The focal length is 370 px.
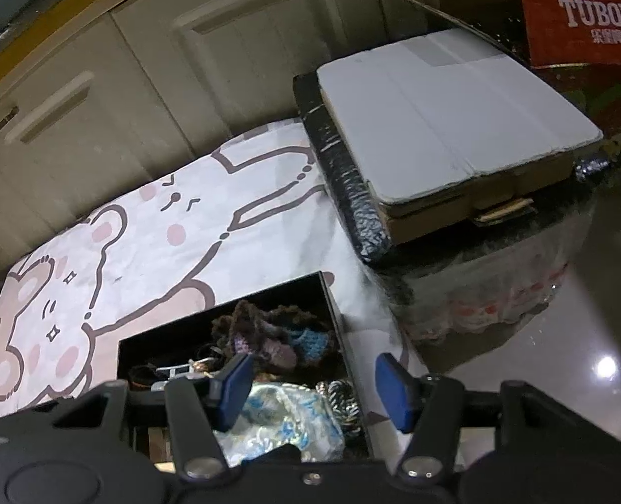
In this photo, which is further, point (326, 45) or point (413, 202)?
point (326, 45)

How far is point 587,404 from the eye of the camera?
0.33 metres

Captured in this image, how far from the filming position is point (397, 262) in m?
0.27

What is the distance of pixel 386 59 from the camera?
0.36m

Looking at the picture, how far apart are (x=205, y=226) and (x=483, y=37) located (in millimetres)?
401

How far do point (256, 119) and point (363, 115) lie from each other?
0.981 feet

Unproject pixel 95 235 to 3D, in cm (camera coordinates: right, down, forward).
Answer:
(-35.6, -3.1, 54.3)

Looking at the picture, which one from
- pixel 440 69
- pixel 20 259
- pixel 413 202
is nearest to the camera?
pixel 413 202

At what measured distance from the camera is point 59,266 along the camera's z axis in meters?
0.54

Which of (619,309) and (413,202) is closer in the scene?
(413,202)

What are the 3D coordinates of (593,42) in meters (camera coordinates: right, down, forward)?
(0.329, -0.252, 0.289)

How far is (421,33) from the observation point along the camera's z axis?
1.572 feet

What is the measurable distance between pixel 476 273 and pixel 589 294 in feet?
0.91

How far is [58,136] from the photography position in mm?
487

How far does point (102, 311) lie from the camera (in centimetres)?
43.1

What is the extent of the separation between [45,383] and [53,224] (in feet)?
1.15

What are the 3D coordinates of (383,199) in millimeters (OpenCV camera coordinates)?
(48, -34, 238)

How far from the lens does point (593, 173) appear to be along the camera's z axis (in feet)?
0.78

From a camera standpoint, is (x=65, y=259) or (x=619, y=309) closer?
(x=619, y=309)

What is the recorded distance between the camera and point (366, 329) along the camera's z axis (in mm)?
321

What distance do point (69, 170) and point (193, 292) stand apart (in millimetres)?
373

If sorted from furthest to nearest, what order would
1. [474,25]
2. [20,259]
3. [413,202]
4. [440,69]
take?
[20,259], [474,25], [440,69], [413,202]

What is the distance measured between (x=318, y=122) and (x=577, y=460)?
40.0 cm
